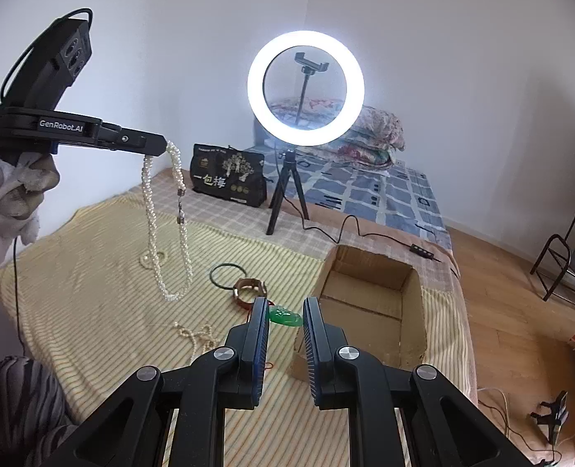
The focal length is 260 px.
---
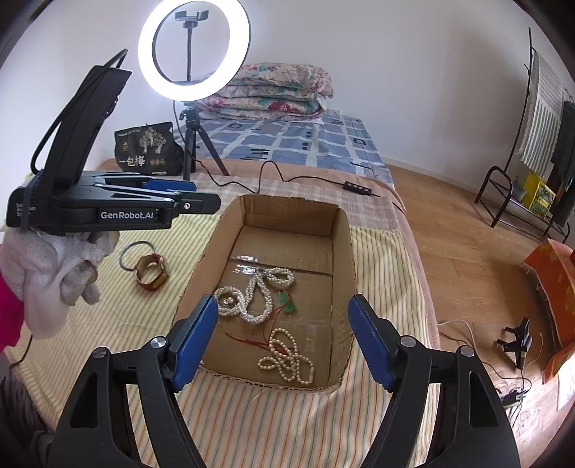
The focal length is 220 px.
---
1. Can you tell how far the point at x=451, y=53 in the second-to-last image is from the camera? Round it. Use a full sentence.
The camera sees the point at x=451, y=53 in the second-to-last image at a depth of 105 centimeters.
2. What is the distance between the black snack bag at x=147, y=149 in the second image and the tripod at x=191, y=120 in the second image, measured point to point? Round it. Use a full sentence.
The distance of the black snack bag at x=147, y=149 in the second image from the tripod at x=191, y=120 in the second image is about 19 centimeters.
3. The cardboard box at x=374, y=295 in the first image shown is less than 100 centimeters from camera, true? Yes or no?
Yes.
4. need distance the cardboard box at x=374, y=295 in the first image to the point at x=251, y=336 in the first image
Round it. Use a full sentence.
Between the cardboard box at x=374, y=295 in the first image and the point at x=251, y=336 in the first image, the distance is 40 centimeters.
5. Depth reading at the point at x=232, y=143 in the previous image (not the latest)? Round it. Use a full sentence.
The point at x=232, y=143 in the previous image (not the latest) is at a depth of 117 centimeters.
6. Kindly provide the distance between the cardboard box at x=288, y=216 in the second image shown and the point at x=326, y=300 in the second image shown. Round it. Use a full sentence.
A straight line from the cardboard box at x=288, y=216 in the second image shown to the point at x=326, y=300 in the second image shown would be 15 centimeters long.
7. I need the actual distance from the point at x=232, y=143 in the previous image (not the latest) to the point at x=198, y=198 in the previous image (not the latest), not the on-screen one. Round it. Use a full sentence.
The segment joining the point at x=232, y=143 in the previous image (not the latest) and the point at x=198, y=198 in the previous image (not the latest) has a length of 59 centimeters.
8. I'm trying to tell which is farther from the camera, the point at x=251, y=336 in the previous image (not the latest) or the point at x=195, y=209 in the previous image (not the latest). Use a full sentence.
From the camera's viewpoint, the farther of the point at x=251, y=336 in the previous image (not the latest) and the point at x=195, y=209 in the previous image (not the latest) is the point at x=195, y=209 in the previous image (not the latest).
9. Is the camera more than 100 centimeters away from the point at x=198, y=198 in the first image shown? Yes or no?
No.
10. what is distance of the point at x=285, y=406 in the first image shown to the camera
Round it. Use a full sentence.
The point at x=285, y=406 in the first image shown has a depth from the camera of 26 centimeters.
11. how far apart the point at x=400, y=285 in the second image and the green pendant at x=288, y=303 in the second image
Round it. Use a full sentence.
The direct distance between the point at x=400, y=285 in the second image and the green pendant at x=288, y=303 in the second image works out to 17 centimeters.
